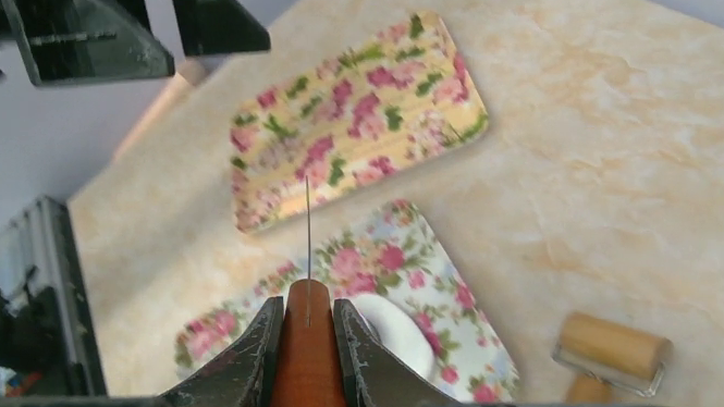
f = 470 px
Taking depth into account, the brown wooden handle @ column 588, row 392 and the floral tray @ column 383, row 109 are 35.7 cm apart.
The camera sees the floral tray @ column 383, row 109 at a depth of 53.8 cm.
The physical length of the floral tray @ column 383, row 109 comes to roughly 30.0 cm.
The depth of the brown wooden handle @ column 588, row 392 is 31.1 cm.
